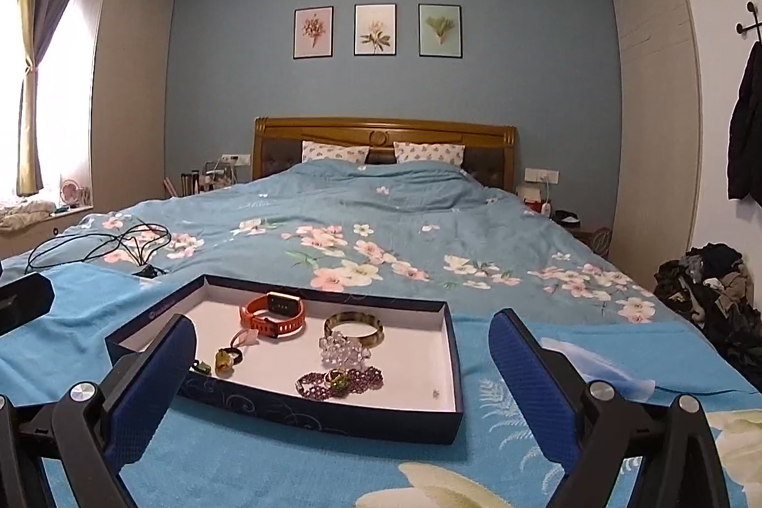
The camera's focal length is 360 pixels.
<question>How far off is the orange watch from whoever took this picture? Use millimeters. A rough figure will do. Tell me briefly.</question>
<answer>Depth: 398 millimetres.</answer>
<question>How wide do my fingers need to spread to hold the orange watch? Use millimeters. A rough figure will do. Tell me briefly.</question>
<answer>About 72 millimetres across.</answer>
